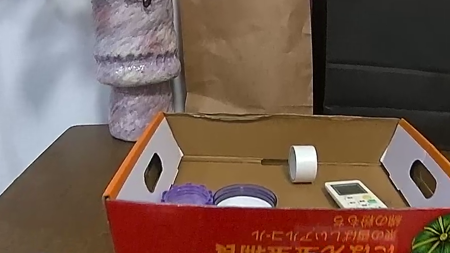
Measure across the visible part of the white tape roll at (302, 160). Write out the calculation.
Real size ≈ 4.5 cm
Opposite edges: (303, 145), (303, 182)
Apparent size = 182 - 145 = 37 px
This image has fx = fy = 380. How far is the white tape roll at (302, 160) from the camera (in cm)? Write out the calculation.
Distance from the camera = focal length · real size / apparent size = 380 · 4.5 / 37 = 46.2 cm
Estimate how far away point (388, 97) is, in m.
0.512
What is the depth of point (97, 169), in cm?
51.9
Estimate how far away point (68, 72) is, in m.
0.689
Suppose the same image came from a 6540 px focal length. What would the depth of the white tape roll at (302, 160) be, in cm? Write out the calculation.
Distance from the camera = focal length · real size / apparent size = 6540 · 4.5 / 37 = 795.4 cm
